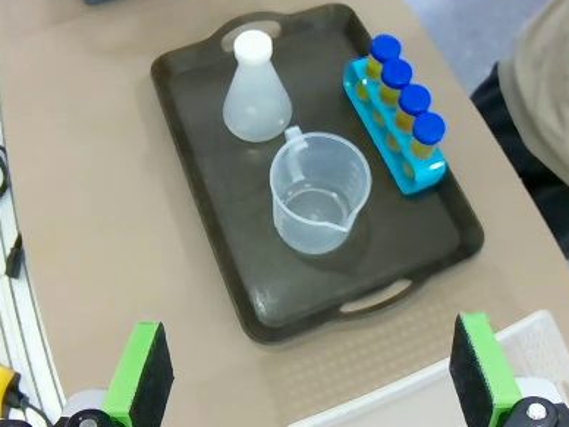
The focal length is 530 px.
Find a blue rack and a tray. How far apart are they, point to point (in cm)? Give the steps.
Blue rack: pixel (414, 175), depth ~ 57.7 cm
Tray: pixel (408, 238), depth ~ 59.7 cm
Gap in the image plane ~ 7.2 cm
Depth gap = 59.7 - 57.7 = 2.0 cm
Straight-line distance = sqrt(gap in the image plane**2 + depth gap**2) = sqrt(7.2**2 + 2.0**2) = 7.5 cm
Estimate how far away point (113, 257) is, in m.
0.578
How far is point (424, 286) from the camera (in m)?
0.576
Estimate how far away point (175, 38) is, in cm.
71.2
